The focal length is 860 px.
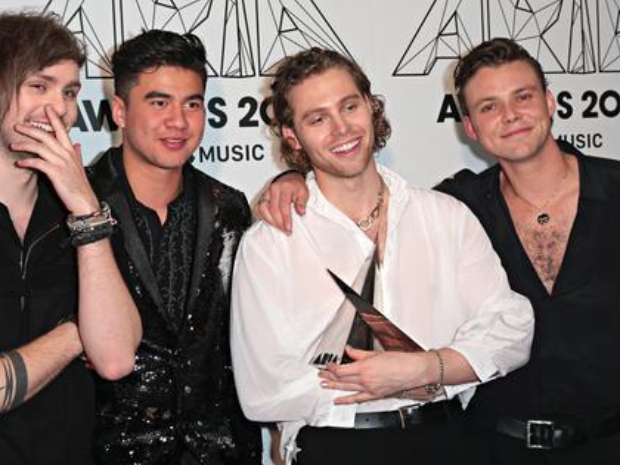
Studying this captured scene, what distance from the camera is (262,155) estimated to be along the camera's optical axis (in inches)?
150

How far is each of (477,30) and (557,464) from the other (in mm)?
2085

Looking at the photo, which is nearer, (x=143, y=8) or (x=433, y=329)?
(x=433, y=329)

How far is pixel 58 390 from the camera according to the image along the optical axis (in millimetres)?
2202

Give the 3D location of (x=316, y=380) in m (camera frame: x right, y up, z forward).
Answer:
(0.02, -0.41, 2.40)

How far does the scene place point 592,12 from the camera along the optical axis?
418 cm

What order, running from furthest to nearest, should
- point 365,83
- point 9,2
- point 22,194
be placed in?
point 9,2 → point 365,83 → point 22,194

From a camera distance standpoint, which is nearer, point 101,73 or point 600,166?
point 600,166

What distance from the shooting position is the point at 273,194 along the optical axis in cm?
268

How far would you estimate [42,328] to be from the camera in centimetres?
216

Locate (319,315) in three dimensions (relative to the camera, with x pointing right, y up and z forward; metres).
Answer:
(0.03, -0.24, 2.46)

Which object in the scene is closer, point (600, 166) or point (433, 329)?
point (433, 329)

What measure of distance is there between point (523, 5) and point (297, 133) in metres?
1.91

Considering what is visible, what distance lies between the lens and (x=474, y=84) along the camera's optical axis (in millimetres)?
3085

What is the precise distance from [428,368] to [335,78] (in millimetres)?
924

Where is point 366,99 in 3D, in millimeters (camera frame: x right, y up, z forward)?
(178, 418, 2724)

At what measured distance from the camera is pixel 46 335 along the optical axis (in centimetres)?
211

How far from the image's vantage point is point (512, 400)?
288 centimetres

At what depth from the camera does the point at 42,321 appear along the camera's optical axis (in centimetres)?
216

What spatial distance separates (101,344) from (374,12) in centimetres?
235

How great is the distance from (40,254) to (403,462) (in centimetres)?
113

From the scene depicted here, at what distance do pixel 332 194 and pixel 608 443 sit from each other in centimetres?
122

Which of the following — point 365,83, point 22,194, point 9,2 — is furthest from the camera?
point 9,2
